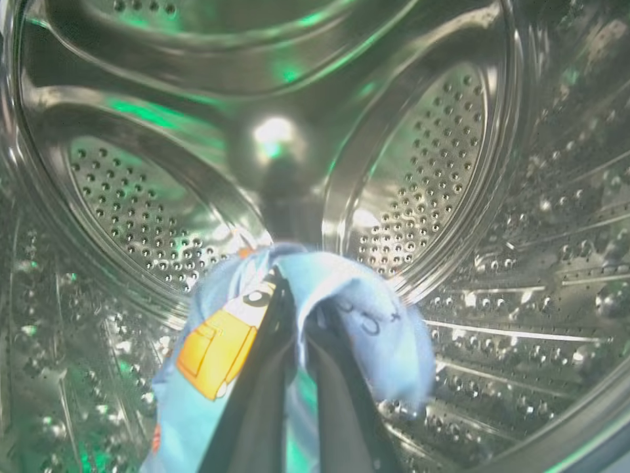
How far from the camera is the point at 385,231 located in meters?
0.382

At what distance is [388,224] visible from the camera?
0.378 metres

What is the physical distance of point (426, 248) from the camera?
37.7 cm

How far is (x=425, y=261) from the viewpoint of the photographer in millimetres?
381

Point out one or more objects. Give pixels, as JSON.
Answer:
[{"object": "blue print garment", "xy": [376, 308]}, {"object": "steel drum", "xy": [447, 131]}]

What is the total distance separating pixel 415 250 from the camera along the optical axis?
1.256 feet
